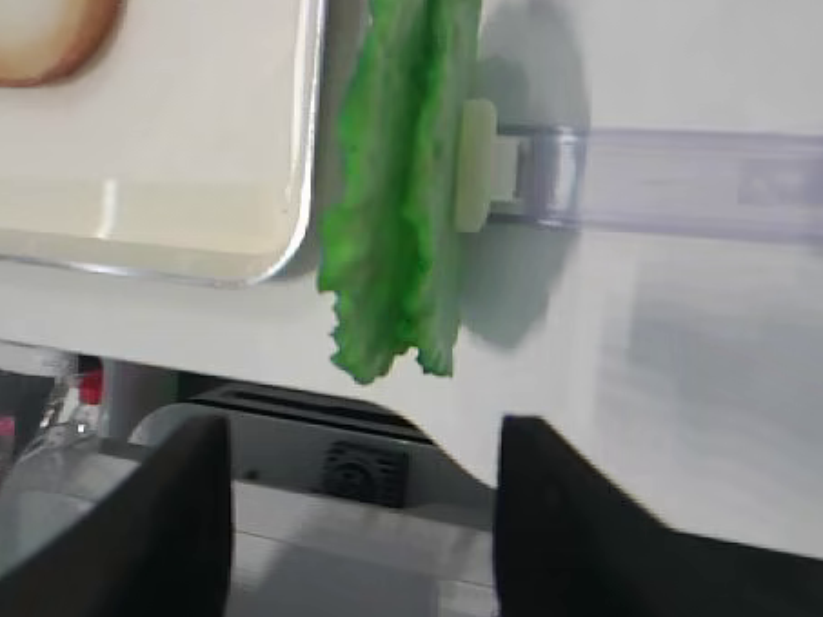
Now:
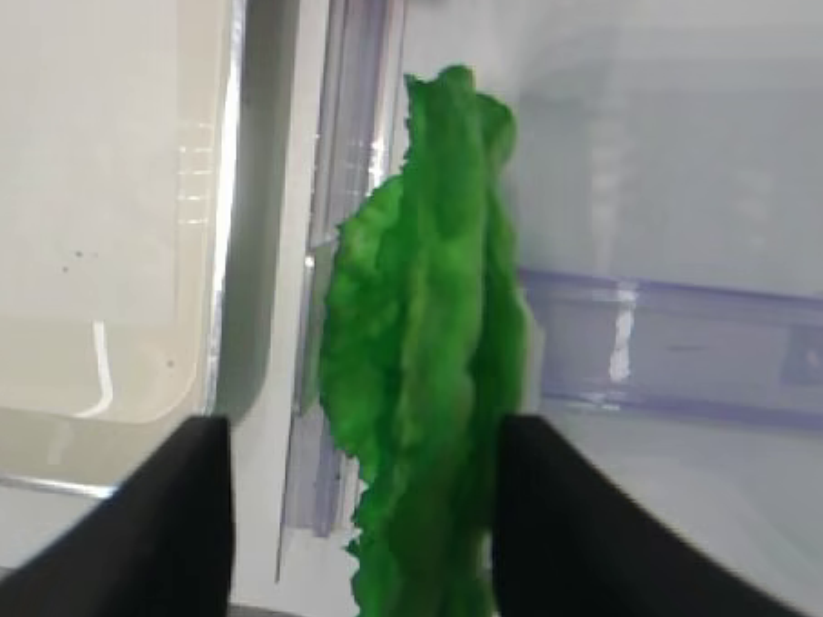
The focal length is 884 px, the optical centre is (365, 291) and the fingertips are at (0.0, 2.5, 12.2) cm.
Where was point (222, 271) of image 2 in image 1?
[312, 141]
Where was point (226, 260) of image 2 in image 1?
[314, 133]
